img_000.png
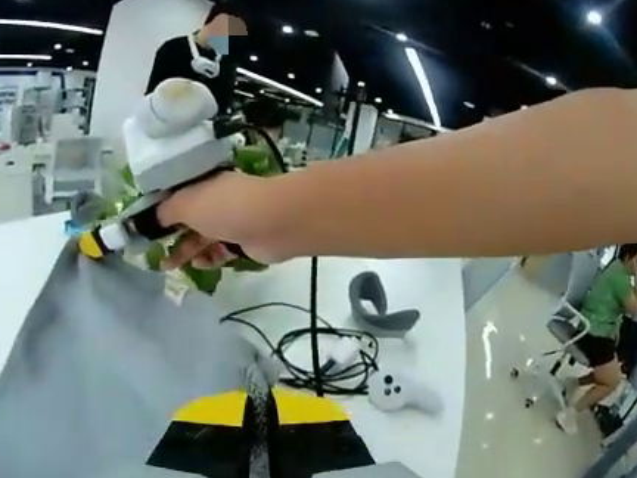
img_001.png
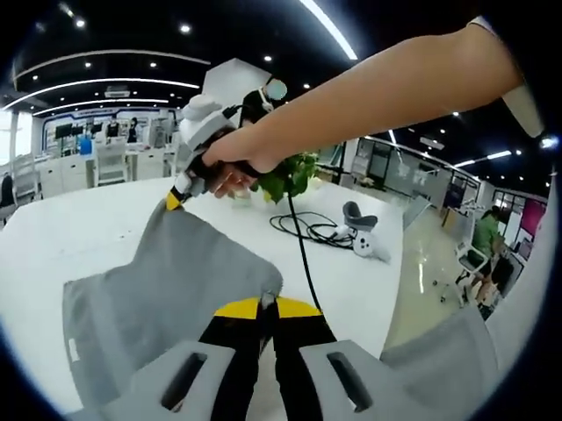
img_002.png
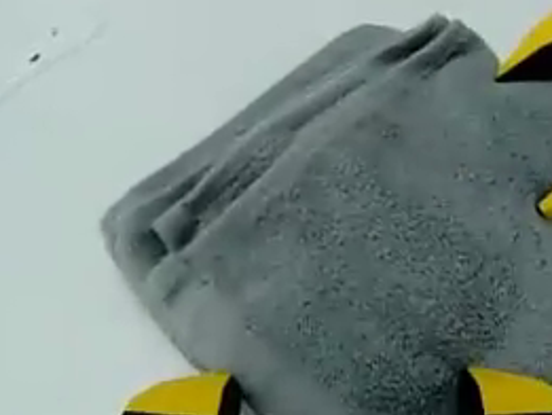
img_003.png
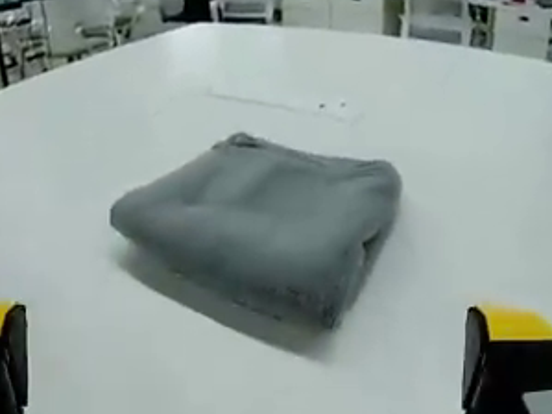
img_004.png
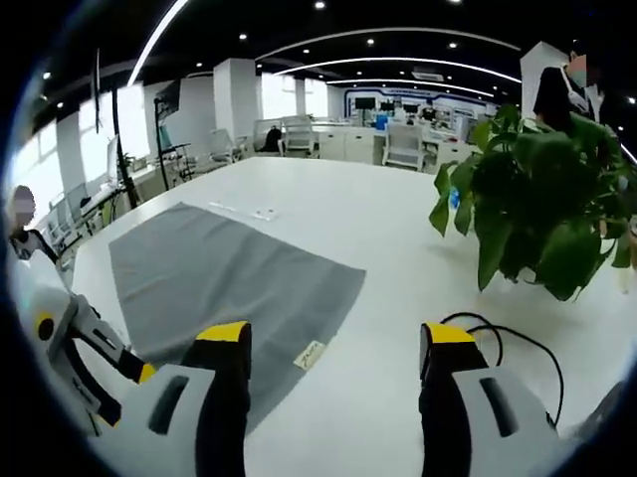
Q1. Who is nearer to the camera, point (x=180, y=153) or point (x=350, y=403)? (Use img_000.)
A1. Closer: point (x=180, y=153)

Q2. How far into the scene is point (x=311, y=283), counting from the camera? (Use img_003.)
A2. Point (x=311, y=283) sits about 22.8 cm away.

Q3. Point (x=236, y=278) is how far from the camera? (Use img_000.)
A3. 70.3 cm or so.

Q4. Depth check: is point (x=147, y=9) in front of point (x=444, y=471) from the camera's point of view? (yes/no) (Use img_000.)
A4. No.

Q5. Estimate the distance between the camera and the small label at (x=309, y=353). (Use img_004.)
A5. About 21.2 cm from the camera.

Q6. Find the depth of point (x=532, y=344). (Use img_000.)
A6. 244.8 cm or so.

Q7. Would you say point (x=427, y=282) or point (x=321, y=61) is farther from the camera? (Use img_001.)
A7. Looks like point (x=321, y=61).

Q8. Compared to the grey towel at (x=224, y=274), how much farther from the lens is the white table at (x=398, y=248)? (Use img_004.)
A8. The white table at (x=398, y=248) is farther by 5.3 cm.

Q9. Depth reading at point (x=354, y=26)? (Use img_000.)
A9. About 337.4 cm from the camera.

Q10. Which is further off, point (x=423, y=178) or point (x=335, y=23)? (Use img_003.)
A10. Probably point (x=335, y=23).

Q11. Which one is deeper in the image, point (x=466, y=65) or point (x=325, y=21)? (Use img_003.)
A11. Point (x=325, y=21) lies farther out.

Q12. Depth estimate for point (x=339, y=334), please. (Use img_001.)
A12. The depth is 25.4 cm.

